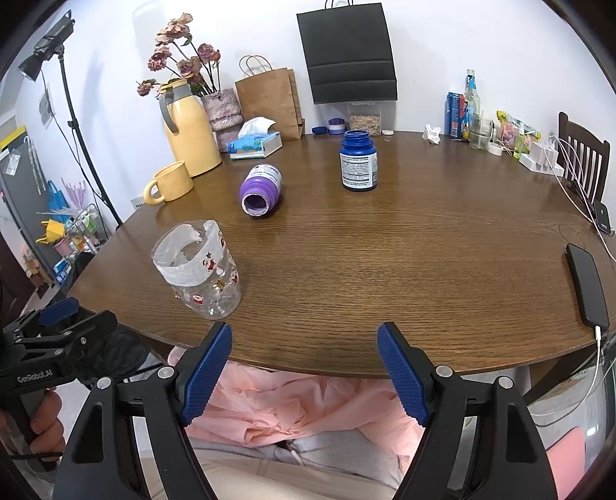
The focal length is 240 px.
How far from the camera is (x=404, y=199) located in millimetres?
354

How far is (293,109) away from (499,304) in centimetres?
76.9

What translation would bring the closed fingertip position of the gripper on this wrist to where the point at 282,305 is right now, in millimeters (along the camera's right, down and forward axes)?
(-25, 11, 112)

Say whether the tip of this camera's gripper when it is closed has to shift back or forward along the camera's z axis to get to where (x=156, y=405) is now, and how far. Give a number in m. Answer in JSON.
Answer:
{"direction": "back", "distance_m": 0.078}

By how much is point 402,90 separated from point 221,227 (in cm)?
72.7

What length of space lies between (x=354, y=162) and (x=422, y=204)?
0.417ft

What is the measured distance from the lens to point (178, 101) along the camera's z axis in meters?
0.48

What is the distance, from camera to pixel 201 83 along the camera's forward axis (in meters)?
0.57

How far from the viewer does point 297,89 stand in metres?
0.66

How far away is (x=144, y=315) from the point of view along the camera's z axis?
25.6 cm

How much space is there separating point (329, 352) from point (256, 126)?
0.65 meters

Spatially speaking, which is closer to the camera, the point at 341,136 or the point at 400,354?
the point at 400,354

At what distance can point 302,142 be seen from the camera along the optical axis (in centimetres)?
68.9

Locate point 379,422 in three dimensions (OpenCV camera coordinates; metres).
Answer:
(0.080, 0.176, 0.201)

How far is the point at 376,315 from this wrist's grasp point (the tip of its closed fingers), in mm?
109

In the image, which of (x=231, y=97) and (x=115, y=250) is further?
(x=231, y=97)

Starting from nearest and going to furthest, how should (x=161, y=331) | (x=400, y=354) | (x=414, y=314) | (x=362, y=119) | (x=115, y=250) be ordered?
(x=400, y=354)
(x=414, y=314)
(x=161, y=331)
(x=115, y=250)
(x=362, y=119)

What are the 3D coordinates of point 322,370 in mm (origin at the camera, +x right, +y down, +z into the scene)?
(15, 93, 183)

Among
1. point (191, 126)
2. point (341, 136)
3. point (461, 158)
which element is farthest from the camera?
point (341, 136)

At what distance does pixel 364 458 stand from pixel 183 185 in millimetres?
648

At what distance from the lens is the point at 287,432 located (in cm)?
23.9

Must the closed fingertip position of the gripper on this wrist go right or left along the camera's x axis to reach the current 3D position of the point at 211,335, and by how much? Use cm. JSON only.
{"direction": "left", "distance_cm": 4.2}

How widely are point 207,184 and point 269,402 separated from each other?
0.52 metres

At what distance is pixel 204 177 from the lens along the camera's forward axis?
604 mm

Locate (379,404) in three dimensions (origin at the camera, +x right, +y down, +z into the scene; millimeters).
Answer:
(79, 154, 208)

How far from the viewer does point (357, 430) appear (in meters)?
0.21

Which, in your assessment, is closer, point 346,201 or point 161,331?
point 161,331
